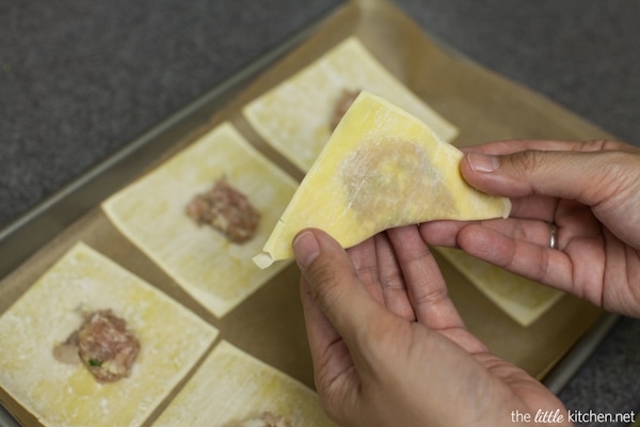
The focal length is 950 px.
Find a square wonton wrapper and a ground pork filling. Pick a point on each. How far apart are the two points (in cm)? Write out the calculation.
Square wonton wrapper: pixel (320, 98), depth ≈ 61.7 cm
Ground pork filling: pixel (101, 346), depth ≈ 49.1 cm
Offset in the image plane ≈ 18.2 cm
Depth offset = 61.7 - 49.1 = 12.6 cm
Total distance = √(offset in the image plane² + depth offset²) = √(18.2² + 12.6²) = 22.1 cm
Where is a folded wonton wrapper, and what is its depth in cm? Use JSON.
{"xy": [379, 182], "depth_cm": 44.5}
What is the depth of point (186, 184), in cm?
56.5
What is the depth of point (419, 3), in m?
0.73
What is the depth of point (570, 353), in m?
0.52
